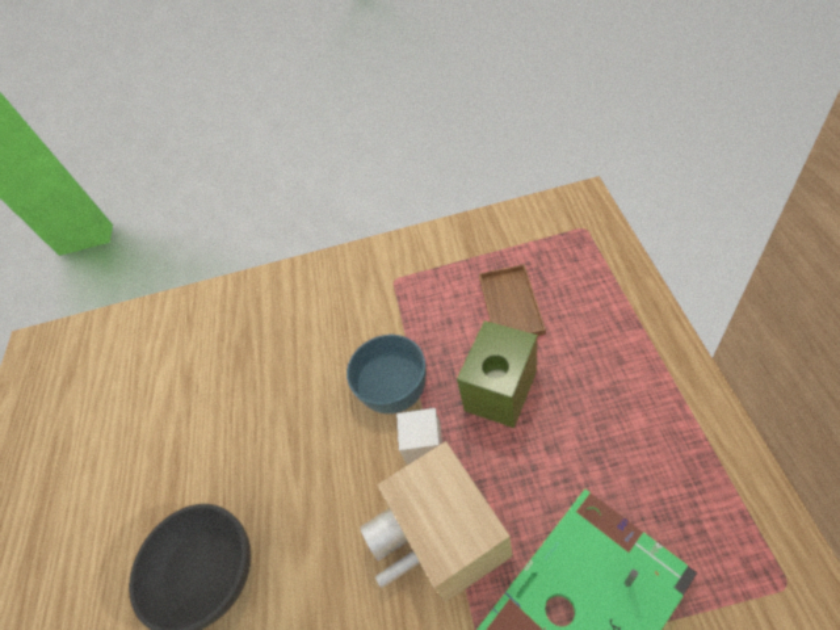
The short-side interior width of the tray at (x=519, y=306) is 4.9 cm.
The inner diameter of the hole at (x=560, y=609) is 2.3 cm.
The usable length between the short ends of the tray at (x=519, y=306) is 8.9 cm.
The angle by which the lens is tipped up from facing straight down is 37°.
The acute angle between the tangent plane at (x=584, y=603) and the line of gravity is 90°.
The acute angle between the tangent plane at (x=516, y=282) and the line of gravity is 90°.
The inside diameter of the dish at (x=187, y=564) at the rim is 9.5 cm.
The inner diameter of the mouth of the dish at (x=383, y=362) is 7.6 cm.
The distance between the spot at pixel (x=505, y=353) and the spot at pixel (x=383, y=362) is 14.4 cm.
